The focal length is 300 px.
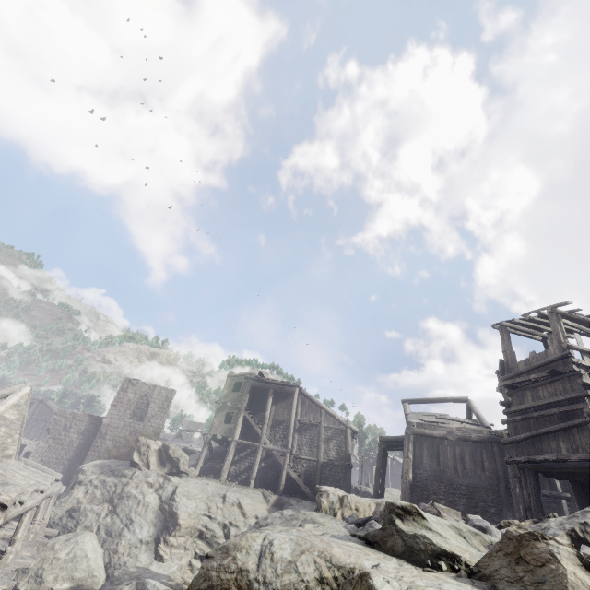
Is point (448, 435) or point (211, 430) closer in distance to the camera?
point (448, 435)

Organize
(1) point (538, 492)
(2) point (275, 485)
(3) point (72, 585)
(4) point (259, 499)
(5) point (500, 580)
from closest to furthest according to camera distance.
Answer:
(5) point (500, 580), (1) point (538, 492), (3) point (72, 585), (4) point (259, 499), (2) point (275, 485)

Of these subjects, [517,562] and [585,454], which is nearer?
[517,562]

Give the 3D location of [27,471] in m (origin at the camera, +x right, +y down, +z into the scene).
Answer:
(-12.96, 8.55, 14.28)

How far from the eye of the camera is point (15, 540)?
11992 mm

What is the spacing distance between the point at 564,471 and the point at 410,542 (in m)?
10.8

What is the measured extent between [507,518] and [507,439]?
24.5 feet

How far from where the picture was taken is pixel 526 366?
41.1 feet

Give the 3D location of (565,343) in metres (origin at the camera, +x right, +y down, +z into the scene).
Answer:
(10.09, 1.80, 11.00)

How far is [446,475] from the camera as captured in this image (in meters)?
17.7

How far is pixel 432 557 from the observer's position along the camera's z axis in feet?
13.0

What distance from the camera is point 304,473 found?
2517 cm

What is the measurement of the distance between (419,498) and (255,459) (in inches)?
493

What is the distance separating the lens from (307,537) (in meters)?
4.22

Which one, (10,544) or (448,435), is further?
(448,435)

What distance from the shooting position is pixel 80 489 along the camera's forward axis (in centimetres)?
1961

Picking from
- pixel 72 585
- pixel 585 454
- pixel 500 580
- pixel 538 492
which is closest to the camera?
pixel 500 580

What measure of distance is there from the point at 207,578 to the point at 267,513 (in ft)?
64.2

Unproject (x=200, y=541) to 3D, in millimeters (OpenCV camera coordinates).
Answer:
(-5415, 14133, 16906)

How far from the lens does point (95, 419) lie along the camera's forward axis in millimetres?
32938

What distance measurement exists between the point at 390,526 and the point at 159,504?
754 inches

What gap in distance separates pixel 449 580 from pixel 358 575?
982 mm

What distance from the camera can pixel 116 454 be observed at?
3114 cm
